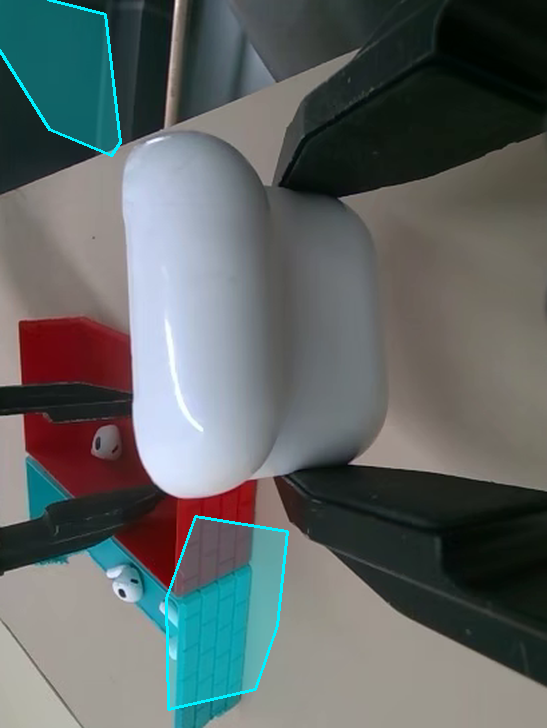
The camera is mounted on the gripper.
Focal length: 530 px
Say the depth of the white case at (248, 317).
7.3cm
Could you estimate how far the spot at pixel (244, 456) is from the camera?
7.4cm
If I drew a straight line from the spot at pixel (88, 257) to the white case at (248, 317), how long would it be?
21.5cm
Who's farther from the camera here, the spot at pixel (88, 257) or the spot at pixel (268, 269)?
the spot at pixel (88, 257)
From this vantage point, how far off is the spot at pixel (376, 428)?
9.9cm
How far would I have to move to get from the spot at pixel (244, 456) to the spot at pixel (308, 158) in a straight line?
4.7cm
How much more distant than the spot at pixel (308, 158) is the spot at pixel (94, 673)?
25.2cm
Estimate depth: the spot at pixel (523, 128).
7.4cm
